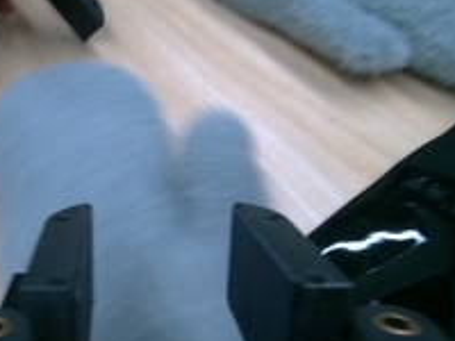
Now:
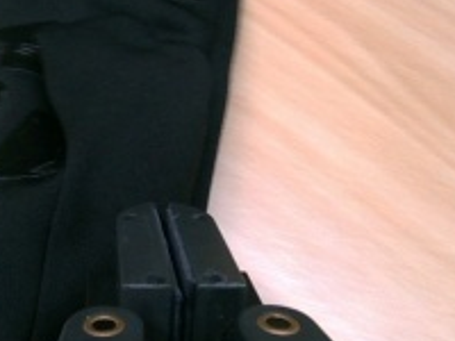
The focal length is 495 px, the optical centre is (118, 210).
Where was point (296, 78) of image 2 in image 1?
out of view
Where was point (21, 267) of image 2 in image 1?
out of view
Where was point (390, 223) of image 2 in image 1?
out of view
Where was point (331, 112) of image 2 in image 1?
out of view
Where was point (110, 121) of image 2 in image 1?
out of view
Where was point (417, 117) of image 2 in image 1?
out of view
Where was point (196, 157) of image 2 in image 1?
out of view
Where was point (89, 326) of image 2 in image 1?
on the gripper
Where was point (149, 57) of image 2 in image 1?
out of view
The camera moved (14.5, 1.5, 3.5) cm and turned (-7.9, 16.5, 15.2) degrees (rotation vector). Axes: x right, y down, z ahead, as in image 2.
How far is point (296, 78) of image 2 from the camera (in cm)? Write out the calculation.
Match in image 1: out of view, so can't triangulate
Depth ≈ 17.6 cm
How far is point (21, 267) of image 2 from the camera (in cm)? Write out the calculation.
Match in image 1: out of view, so can't triangulate
Depth ≈ 12.6 cm
